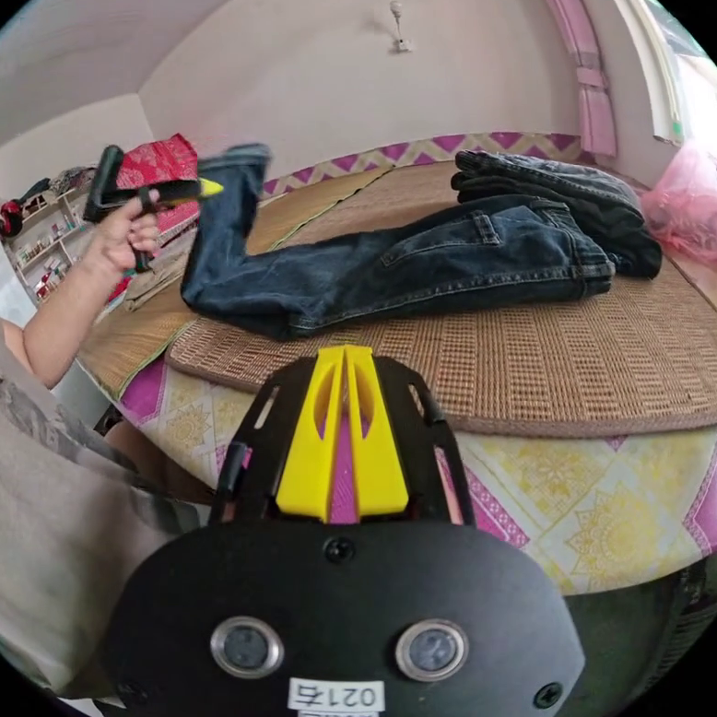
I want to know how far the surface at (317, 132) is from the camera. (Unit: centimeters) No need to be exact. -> 168 centimeters.
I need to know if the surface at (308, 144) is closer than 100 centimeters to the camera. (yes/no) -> No.
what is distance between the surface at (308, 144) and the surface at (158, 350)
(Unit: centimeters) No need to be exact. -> 228 centimeters.
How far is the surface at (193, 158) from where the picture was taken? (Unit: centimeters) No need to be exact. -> 204 centimeters.
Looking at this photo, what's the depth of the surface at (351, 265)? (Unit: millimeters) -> 435 millimeters.
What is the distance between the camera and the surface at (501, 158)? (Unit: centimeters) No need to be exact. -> 41 centimeters.
